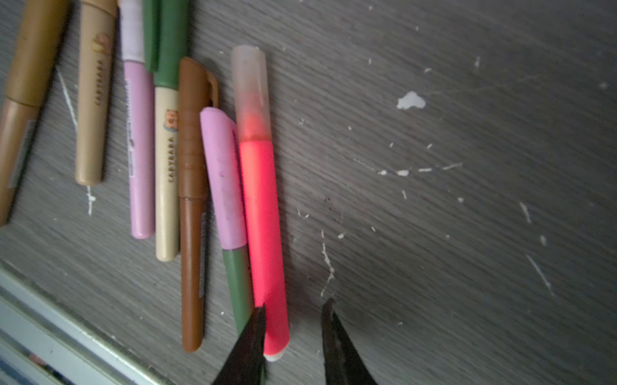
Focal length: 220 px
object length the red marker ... 13 cm
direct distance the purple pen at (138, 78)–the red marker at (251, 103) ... 6 cm
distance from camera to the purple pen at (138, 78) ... 10 cm
